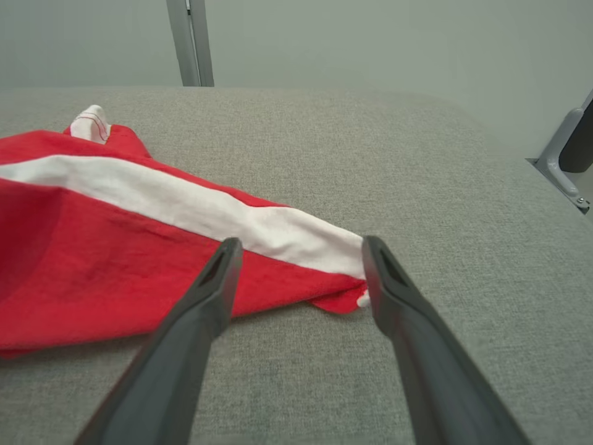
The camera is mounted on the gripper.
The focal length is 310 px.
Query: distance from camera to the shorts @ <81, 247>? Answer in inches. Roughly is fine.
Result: 5 inches.
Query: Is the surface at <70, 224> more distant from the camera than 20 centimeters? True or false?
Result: False
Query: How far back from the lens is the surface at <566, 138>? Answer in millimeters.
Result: 788 millimeters, roughly.
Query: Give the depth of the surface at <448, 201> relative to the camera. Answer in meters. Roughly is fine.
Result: It's roughly 0.24 meters from the lens.
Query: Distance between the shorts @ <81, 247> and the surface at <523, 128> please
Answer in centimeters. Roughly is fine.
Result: Best guess: 99 centimeters.
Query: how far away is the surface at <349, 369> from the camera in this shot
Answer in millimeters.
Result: 148 millimeters or so.
